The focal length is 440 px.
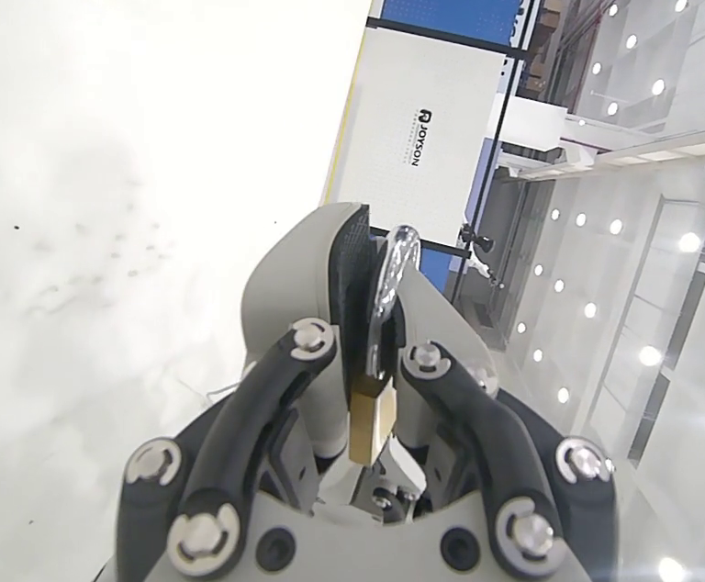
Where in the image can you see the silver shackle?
[393, 277]

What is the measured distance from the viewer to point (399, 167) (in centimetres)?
311.5

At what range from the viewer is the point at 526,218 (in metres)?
7.889

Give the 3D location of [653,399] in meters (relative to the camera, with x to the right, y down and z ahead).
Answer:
(4.116, 1.509, 5.831)

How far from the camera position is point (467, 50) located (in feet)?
9.115

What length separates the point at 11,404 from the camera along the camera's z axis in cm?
21.0

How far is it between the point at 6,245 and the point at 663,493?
7.292m

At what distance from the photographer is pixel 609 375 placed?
647.3 cm

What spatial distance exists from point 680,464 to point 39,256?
7.049m

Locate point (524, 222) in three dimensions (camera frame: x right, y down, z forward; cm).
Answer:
(320.6, -126.4, 791.3)

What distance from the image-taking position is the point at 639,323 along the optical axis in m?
6.036

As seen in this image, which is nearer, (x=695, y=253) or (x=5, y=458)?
(x=5, y=458)

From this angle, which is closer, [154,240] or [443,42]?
[154,240]

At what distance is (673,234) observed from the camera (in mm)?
5652

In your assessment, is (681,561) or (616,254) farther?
(616,254)

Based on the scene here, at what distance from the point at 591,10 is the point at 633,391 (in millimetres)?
6265

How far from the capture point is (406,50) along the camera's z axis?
286.9cm

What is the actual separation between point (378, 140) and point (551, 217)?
18.688 feet
